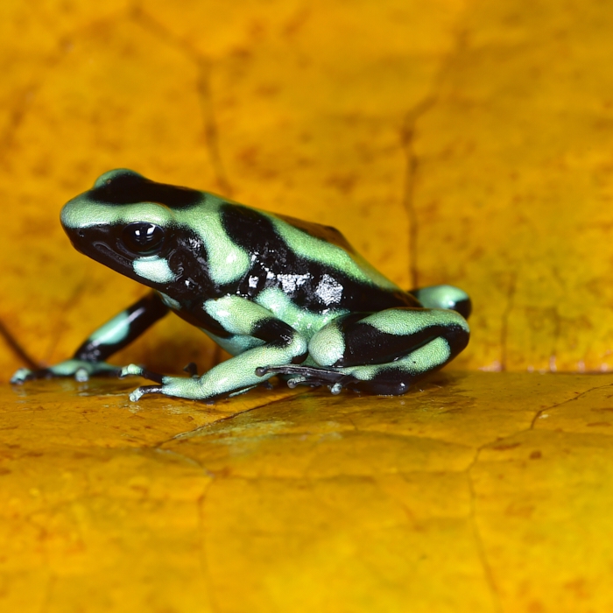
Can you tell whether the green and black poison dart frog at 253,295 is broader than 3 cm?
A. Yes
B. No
B
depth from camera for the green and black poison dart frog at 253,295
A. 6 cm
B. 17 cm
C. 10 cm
C
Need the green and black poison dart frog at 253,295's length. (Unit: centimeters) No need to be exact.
3 cm
